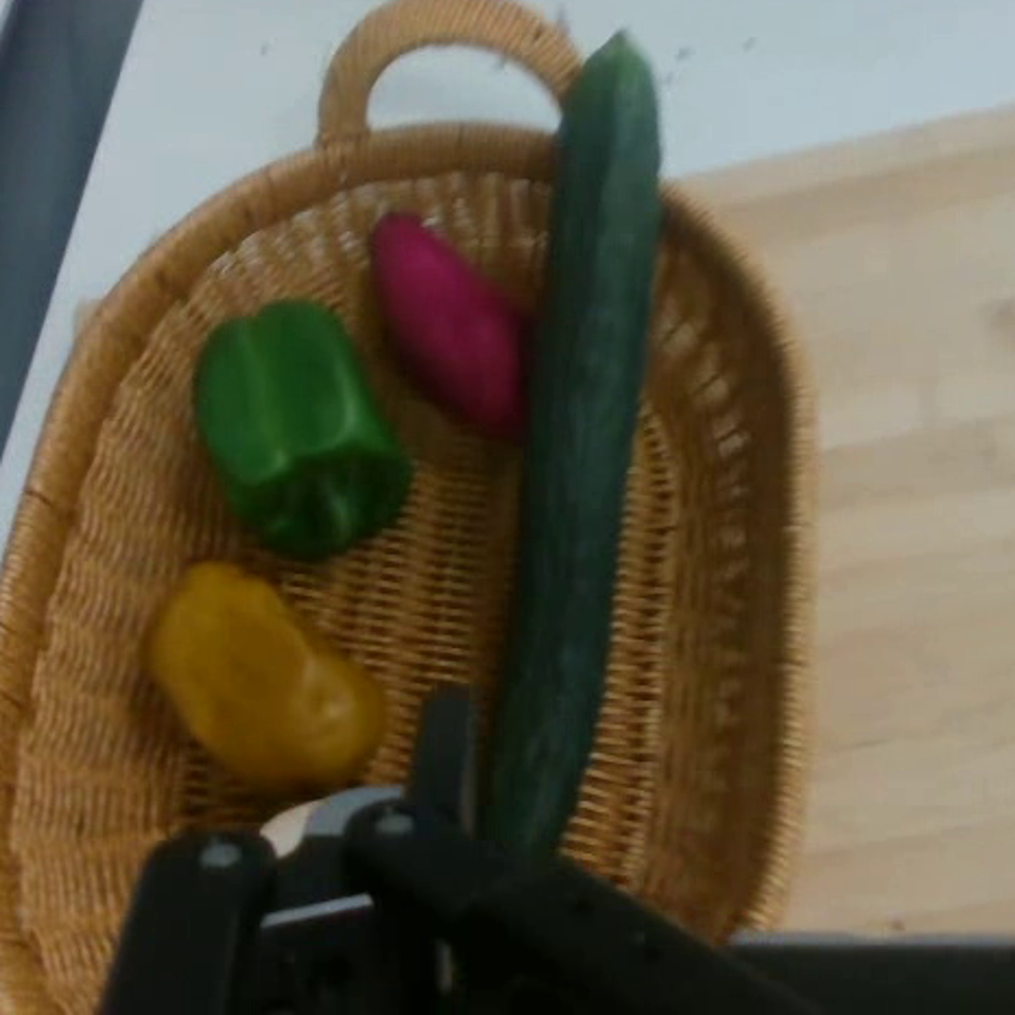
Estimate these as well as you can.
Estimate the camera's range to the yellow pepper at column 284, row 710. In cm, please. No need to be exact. It's 42cm away.
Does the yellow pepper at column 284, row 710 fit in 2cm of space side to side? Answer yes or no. No
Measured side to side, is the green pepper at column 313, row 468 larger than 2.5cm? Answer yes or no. Yes
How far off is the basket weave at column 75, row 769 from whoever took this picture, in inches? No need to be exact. Depth: 18in.
